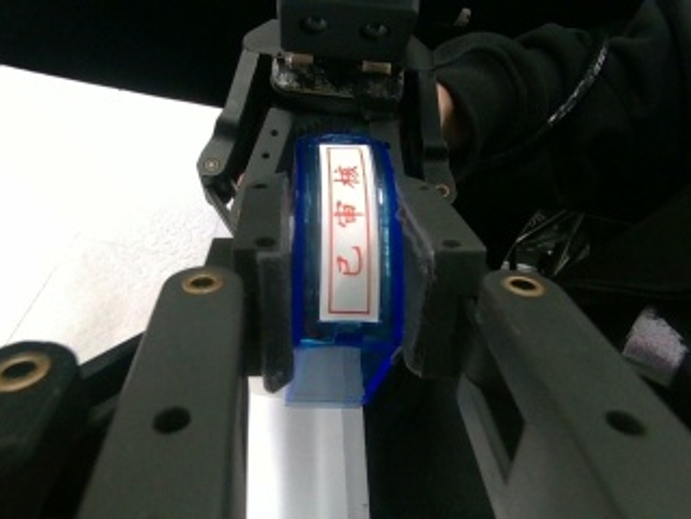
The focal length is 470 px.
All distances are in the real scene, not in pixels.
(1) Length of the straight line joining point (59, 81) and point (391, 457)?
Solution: 48.7 cm
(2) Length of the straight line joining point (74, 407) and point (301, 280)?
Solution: 4.5 cm
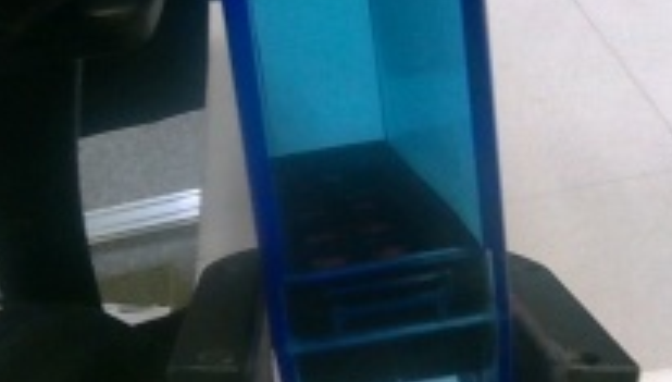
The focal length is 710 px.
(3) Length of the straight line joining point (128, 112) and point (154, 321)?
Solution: 109.6 cm
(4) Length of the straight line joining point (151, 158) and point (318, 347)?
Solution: 145.2 cm
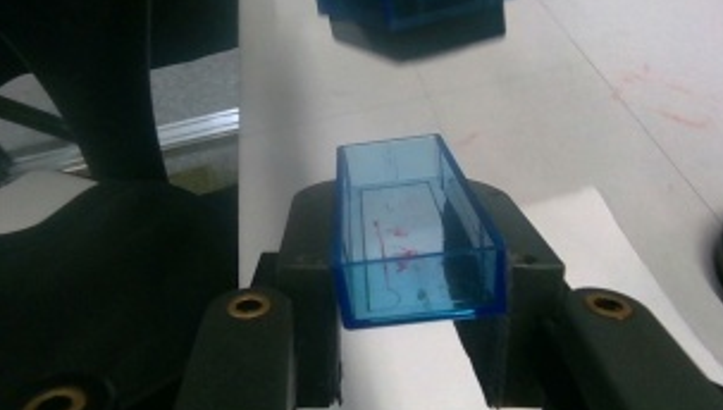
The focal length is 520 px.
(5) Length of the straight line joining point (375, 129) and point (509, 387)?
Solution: 20.6 cm
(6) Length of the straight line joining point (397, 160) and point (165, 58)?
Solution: 132.2 cm
